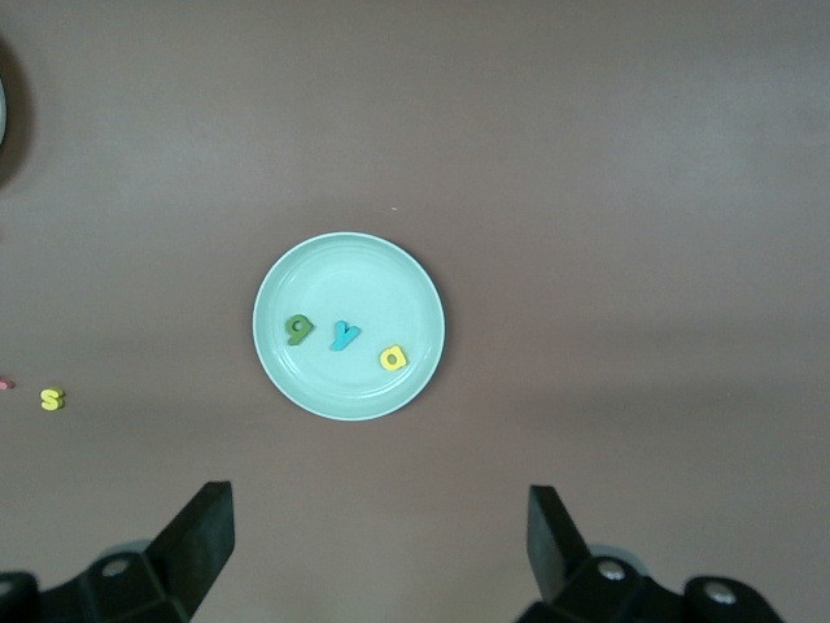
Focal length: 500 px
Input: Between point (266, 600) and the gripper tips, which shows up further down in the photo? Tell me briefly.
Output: Point (266, 600) is further down in the photo.
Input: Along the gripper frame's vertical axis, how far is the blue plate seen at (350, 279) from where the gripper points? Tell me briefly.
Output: Go 5.3 centimetres up.
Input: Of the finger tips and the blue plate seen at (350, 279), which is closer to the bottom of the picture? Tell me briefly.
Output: The finger tips are nearer the bottom of the picture than the blue plate seen at (350, 279).
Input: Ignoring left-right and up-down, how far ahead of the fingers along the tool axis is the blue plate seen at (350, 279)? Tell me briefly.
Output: Looks like 37.1 centimetres.
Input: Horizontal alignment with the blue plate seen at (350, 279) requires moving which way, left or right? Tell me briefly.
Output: For the blue plate seen at (350, 279), it's left.
